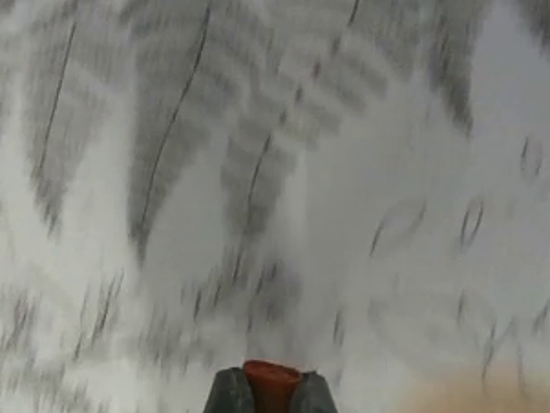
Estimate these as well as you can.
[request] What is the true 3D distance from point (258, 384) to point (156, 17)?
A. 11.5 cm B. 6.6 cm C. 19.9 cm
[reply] B. 6.6 cm
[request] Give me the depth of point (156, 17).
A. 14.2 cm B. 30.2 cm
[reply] A. 14.2 cm
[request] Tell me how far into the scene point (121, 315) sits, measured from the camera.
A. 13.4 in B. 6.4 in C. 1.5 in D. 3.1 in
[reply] B. 6.4 in
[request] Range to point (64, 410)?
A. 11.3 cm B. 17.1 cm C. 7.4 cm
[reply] B. 17.1 cm
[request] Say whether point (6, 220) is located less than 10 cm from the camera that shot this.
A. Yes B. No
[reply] B. No
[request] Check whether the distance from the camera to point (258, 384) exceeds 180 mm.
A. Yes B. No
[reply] B. No
